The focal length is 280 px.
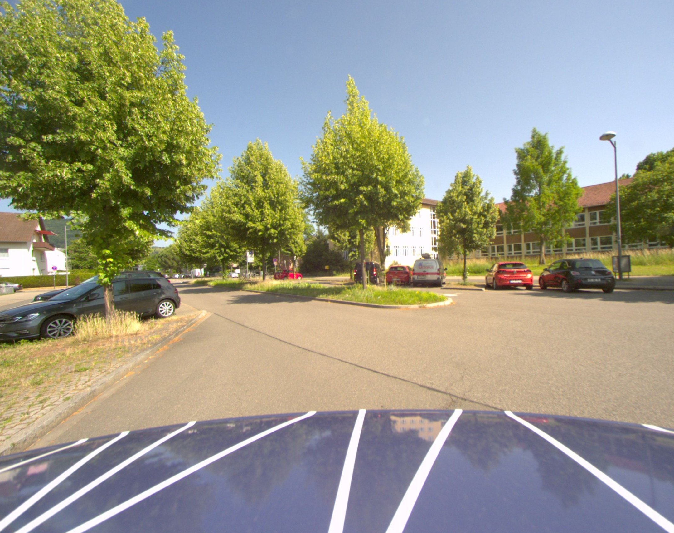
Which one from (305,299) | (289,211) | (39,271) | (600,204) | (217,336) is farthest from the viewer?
(39,271)

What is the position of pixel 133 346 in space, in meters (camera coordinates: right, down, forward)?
(-4.34, 1.71, 6.56)

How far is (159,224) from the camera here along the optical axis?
751 centimetres

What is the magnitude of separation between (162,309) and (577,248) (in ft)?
163

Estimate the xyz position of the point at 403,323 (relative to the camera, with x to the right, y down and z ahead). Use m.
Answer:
(1.74, 1.47, 7.14)

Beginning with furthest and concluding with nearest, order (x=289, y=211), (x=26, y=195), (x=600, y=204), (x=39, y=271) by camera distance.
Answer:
(x=39, y=271), (x=600, y=204), (x=289, y=211), (x=26, y=195)

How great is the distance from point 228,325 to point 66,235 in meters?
4.16

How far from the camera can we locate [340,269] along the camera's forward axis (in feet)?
137

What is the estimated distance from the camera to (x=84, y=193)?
6.20 m

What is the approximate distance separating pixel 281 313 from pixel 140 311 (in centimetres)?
422

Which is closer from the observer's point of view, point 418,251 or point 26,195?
point 26,195

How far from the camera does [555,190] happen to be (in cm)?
2576

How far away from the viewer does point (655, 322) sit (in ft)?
18.3

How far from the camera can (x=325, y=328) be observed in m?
7.36

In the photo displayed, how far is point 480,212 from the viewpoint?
581 inches

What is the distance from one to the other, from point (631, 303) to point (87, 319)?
53.1 feet

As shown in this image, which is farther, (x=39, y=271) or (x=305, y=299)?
(x=39, y=271)

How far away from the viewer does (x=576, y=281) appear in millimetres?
10562

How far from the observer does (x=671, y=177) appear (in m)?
21.0

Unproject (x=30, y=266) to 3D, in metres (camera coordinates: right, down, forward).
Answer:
(-43.65, 0.08, 45.25)

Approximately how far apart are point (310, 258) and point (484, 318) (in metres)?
39.2

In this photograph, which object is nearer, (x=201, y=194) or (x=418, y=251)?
(x=201, y=194)

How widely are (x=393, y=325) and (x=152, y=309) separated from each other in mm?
7848
